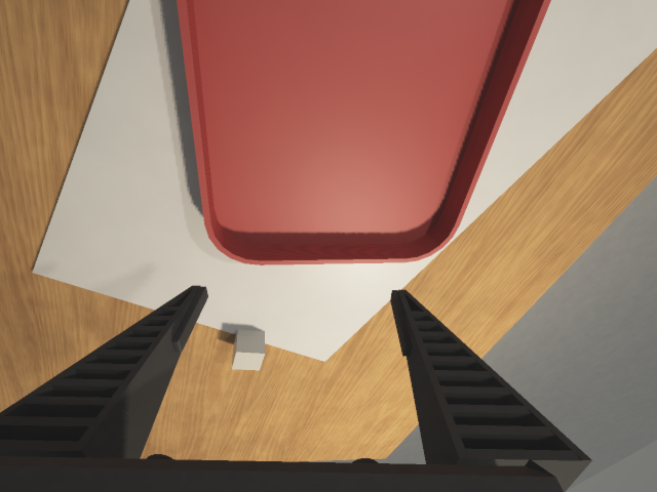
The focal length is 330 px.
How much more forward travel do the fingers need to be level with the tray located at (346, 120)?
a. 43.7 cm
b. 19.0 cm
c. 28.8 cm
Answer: b
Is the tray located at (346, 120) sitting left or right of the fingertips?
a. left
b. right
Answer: b
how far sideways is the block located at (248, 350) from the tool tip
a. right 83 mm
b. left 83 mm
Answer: b
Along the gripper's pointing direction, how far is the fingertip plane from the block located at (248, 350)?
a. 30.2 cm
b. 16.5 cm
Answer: b
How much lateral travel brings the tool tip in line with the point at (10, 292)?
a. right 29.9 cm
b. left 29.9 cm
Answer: b
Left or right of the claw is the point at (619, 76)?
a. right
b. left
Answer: a
